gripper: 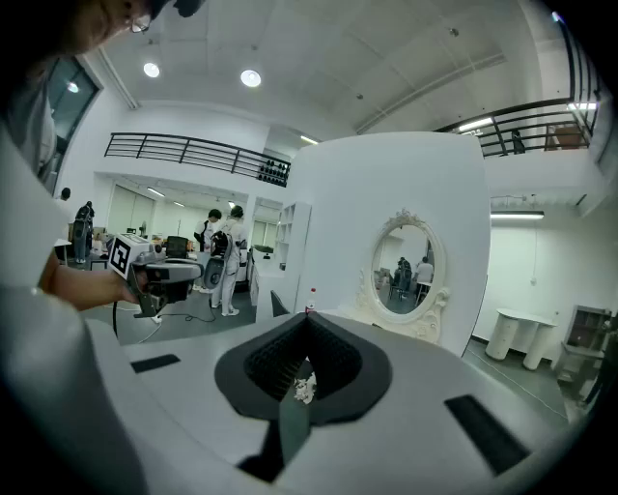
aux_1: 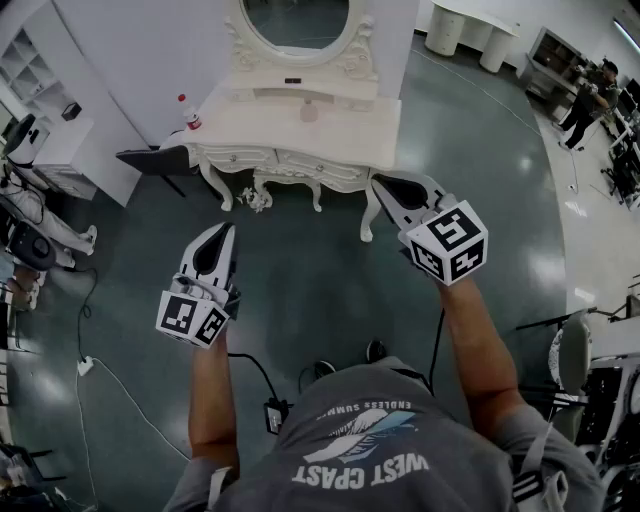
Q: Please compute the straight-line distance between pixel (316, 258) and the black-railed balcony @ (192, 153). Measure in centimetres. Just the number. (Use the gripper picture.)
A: 683
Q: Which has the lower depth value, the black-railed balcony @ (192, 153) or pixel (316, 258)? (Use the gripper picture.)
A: pixel (316, 258)
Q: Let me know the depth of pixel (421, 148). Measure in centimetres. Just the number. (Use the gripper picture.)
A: 129
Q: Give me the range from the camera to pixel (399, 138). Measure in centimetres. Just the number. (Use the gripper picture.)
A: 157
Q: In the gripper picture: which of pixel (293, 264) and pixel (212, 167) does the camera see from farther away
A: pixel (212, 167)
